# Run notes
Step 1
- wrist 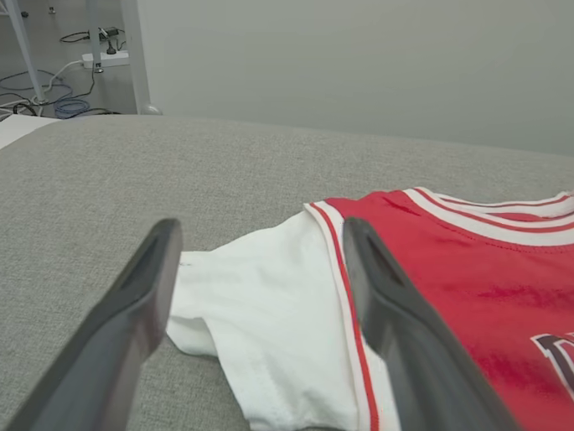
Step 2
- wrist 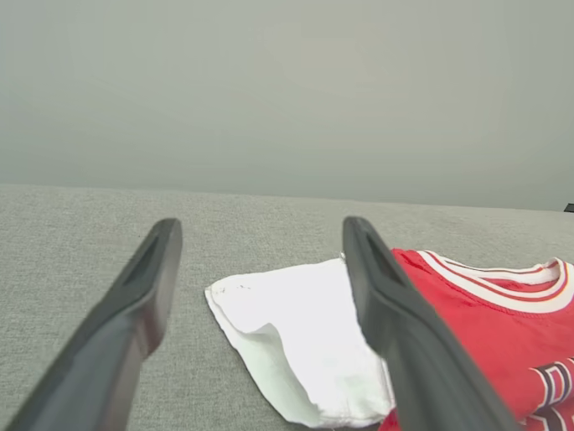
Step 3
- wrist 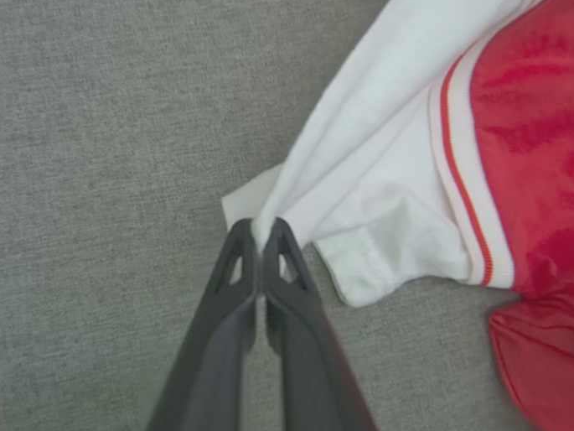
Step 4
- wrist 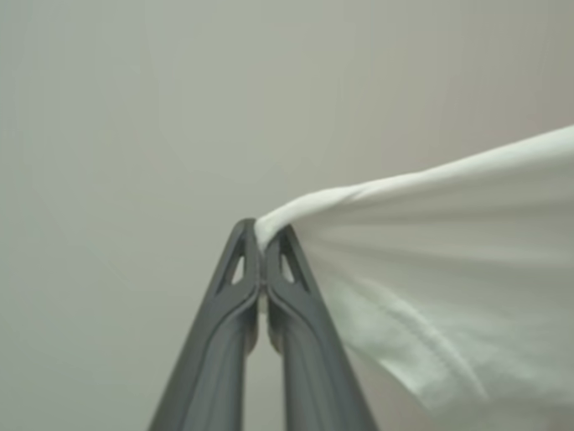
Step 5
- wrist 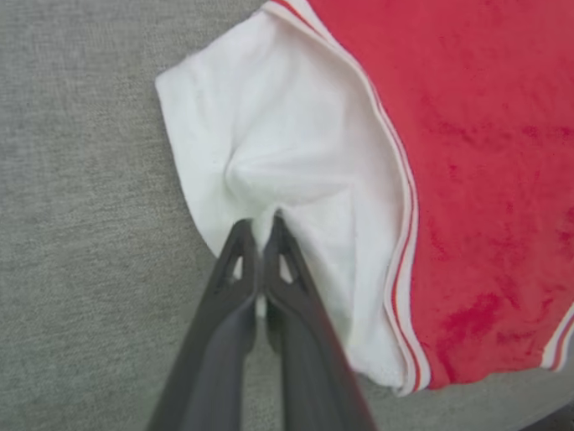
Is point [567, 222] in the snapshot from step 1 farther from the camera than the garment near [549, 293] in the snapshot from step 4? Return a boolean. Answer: True
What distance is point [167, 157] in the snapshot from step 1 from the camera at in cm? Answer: Around 36.3 centimetres
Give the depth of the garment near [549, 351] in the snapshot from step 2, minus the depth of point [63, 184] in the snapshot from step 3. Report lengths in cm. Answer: 17.0 centimetres
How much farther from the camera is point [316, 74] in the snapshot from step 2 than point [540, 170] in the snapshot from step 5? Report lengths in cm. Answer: 41.1 centimetres
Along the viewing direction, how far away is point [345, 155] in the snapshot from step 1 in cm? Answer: Around 38.3 centimetres
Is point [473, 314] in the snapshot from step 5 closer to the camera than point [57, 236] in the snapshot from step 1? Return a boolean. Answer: True
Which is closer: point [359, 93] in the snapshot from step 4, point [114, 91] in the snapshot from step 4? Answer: Point [114, 91] in the snapshot from step 4
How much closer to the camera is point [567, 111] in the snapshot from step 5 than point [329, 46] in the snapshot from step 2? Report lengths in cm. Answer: 38.1 centimetres
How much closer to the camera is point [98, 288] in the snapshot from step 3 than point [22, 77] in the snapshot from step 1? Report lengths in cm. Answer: 127.2 centimetres
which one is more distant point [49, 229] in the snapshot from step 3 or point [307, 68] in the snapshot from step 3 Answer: Point [307, 68] in the snapshot from step 3
